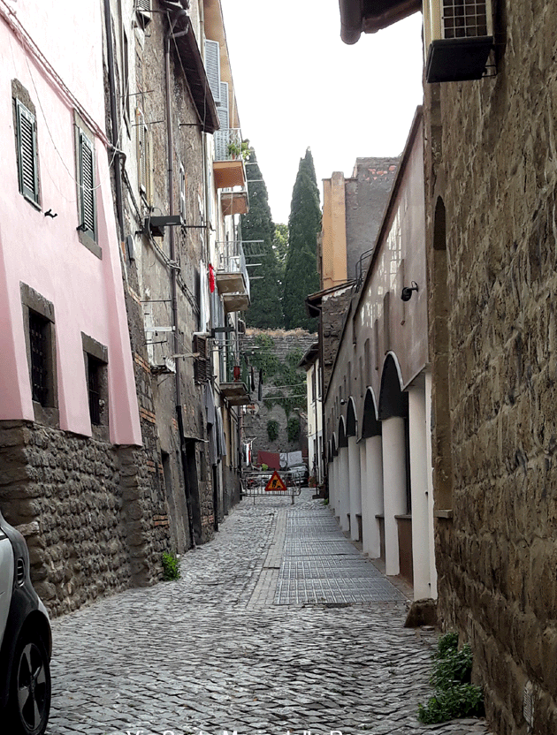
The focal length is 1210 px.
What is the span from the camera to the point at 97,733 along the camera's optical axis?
6.53 m

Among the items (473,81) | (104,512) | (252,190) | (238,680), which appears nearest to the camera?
(473,81)

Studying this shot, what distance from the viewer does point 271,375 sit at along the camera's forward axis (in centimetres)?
7231

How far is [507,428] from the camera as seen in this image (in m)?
5.60

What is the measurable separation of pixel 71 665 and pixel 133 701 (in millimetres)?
1759

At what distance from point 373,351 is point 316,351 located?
3730cm

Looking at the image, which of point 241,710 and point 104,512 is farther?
point 104,512

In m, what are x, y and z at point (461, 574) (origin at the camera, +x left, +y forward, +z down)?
(-1.17, 7.91, 1.33)

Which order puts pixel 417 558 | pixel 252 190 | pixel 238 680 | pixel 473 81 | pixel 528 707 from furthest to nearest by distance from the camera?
pixel 252 190, pixel 417 558, pixel 238 680, pixel 473 81, pixel 528 707

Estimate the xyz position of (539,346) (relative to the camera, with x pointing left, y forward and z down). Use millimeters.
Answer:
(-986, 4632, -80)

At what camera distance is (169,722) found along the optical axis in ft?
22.5

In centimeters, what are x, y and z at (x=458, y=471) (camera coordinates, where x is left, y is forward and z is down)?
(-117, 802, 68)

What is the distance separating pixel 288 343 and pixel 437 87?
6526 cm

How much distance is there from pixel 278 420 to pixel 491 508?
67825 mm

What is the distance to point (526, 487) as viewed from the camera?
5017 mm

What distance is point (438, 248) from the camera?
9.43 m

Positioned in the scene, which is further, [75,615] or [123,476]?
[123,476]

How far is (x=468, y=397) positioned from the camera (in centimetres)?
741

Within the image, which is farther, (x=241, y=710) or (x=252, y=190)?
(x=252, y=190)

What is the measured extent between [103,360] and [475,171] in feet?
34.8

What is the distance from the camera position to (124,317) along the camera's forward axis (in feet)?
57.4

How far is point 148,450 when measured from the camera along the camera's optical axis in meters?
18.5

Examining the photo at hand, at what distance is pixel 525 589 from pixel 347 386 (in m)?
20.2
